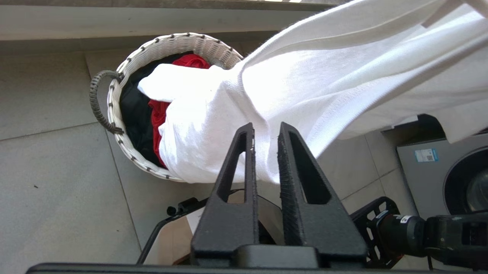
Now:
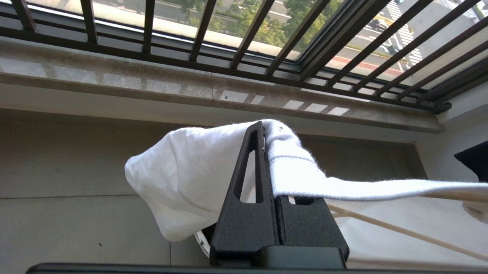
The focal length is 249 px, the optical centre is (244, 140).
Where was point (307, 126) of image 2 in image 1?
[241, 21]
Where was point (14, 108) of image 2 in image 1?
out of view
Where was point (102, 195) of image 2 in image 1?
[18, 137]
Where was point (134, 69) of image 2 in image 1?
out of view
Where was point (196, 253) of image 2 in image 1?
[148, 175]
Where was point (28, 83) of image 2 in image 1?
out of view
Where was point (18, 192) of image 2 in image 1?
out of view
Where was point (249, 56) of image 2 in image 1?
out of view
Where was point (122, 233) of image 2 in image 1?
[58, 171]
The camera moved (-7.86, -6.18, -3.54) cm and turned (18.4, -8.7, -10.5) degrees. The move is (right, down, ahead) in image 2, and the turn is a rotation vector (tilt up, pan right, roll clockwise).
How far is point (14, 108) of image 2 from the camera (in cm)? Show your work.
Same point in image 1: out of view, so can't triangulate
Depth by eye ≈ 75.1 cm
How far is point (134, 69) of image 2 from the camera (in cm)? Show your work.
Same point in image 1: out of view, so can't triangulate
Depth by eye ≈ 72.8 cm
